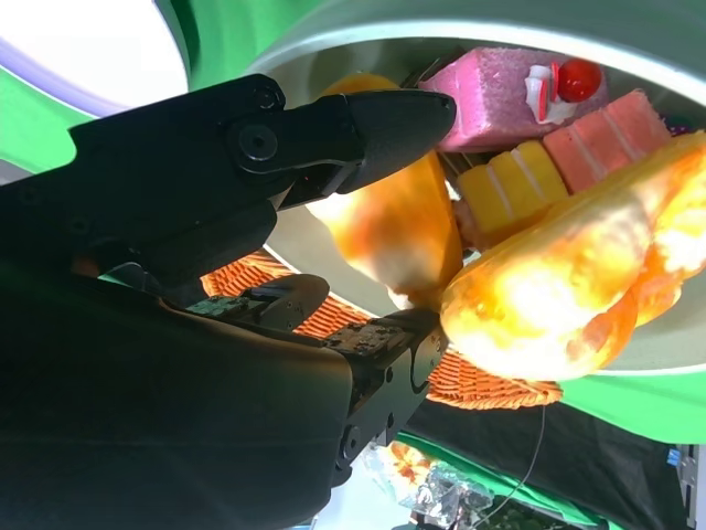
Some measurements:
Q1. Say which is nearer to the lens: pixel <541, 447> or the cake slices @ <517, 94>. Return JSON.
A1. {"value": "cake slices @ <517, 94>"}

Q2. How far does pixel <439, 395> lie from the point of view of this shot (centimeters)? Return JSON.
A2. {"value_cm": 43.3}

Q3. Find the depth of pixel <395, 158>. Give it in centimeters. Return JSON.
A3. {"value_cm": 9.9}

Q4. Tell me the distance from the camera to pixel <481, 374>. Give it in centimeters. Return JSON.
A4. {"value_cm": 40.2}

Q5. Which is closer: pixel <383, 156>, pixel <41, 183>? Return JSON.
A5. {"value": "pixel <41, 183>"}

Q6. What's the camera's distance to pixel <47, 144> (centimeters)? Return JSON.
A6. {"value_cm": 41.8}

Q7. Compute the norm of the vector from the cake slices @ <517, 94> to pixel <481, 374>. Give it in centimeters. Return JSON.
A7. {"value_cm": 32.1}

Q8. distance from pixel <47, 144> to pixel <395, 158> (centimeters)? Return JSON.
A8. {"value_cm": 45.9}

